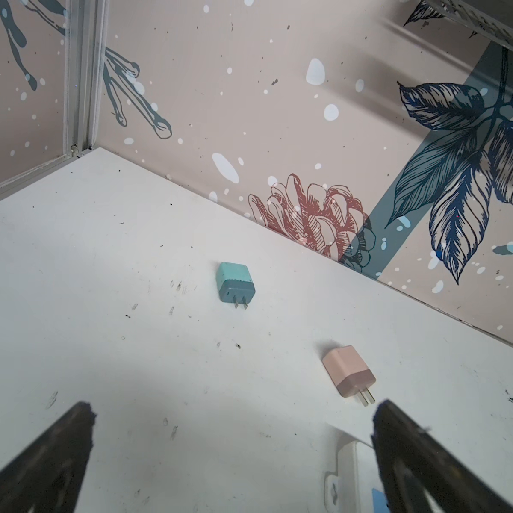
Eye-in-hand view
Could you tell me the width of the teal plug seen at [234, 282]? The teal plug seen at [234, 282] has a width of 4.8 cm.
